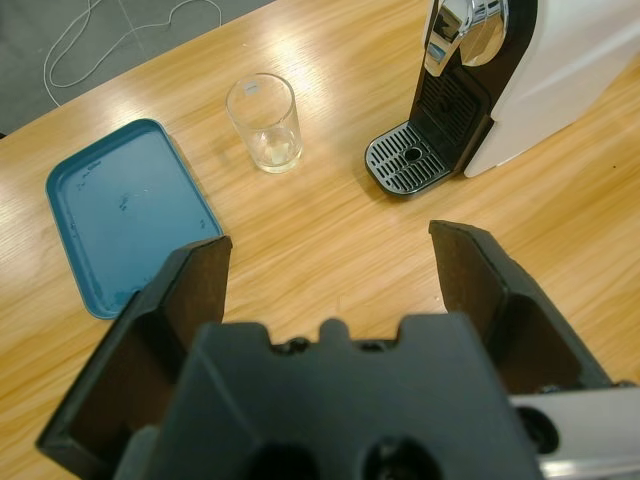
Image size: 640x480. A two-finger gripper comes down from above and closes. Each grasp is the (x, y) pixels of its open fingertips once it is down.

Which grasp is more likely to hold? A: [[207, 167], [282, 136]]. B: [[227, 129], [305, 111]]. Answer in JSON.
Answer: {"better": "B", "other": "finger_hits_object"}

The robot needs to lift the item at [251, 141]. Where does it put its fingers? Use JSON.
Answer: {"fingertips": [[227, 129], [303, 104]]}

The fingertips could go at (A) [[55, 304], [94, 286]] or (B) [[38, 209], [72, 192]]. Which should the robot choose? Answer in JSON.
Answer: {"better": "B", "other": "off_balance"}

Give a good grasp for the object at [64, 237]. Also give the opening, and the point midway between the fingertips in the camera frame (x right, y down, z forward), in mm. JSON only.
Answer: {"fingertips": [[61, 252], [80, 240]], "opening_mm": 28, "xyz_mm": [-313, -16, 359]}

